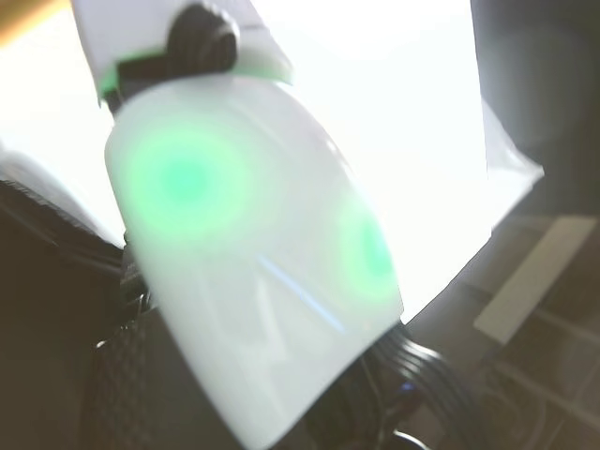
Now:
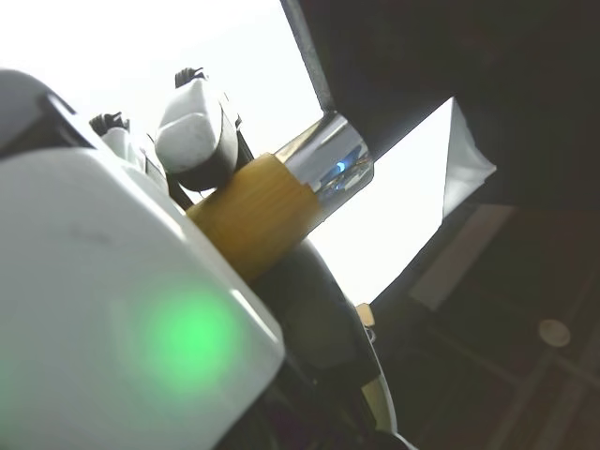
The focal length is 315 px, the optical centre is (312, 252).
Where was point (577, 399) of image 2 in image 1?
out of view
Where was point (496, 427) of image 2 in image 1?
out of view
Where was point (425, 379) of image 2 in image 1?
[494, 423]
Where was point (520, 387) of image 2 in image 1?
out of view
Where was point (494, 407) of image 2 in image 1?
out of view
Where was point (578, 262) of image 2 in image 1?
out of view
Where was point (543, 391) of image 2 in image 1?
out of view
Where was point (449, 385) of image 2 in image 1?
[525, 433]
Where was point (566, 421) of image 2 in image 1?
out of view
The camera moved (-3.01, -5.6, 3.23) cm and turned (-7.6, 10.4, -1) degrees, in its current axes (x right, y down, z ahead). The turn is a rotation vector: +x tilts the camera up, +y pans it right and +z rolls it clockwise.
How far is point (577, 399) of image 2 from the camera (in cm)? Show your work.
Match in image 1: out of view, so can't triangulate
Depth by eye ≈ 145.5 cm
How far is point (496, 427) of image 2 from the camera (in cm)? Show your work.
Match in image 1: out of view, so can't triangulate
Depth by eye ≈ 150.8 cm
